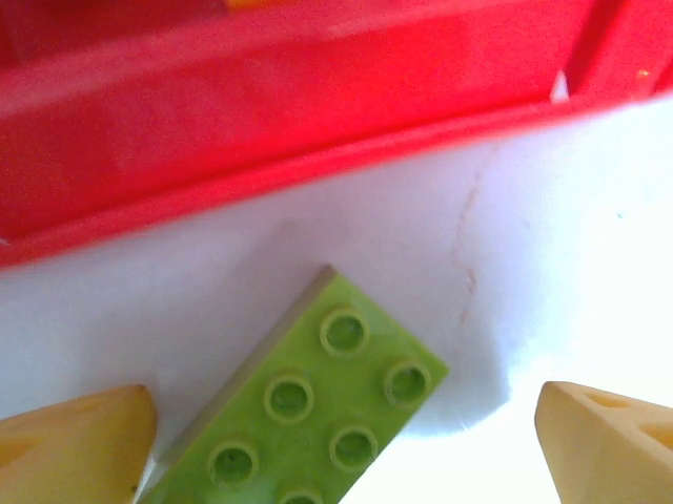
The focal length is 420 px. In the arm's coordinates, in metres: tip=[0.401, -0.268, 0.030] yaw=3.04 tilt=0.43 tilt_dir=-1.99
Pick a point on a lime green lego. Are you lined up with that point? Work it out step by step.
Lime green lego: pixel (305, 416)
Going straight down, the gripper lands at: (343, 405)
Error right in the image ~ -0.009 m
Error up in the image ~ 0.004 m
Image right, in the arm's axes = (cos(yaw), sin(yaw)) = (cos(3.04), sin(3.04)) = (-0.995, 0.101)
Image up, in the arm's axes = (-sin(yaw), cos(yaw)) = (-0.101, -0.995)
Move = error right * image right + error up * image up = -0.009 * (-0.995, 0.101) + 0.004 * (-0.101, -0.995) = (0.009, -0.005) m
New position = tip + move = (0.401, -0.268) + (0.009, -0.005) = (0.410, -0.273) m
Distance to move = sqrt(0.009**2 + (-0.005)**2) = 0.010 m
Lined up (within 0.02 m)? 0.010 < 0.02, so yes
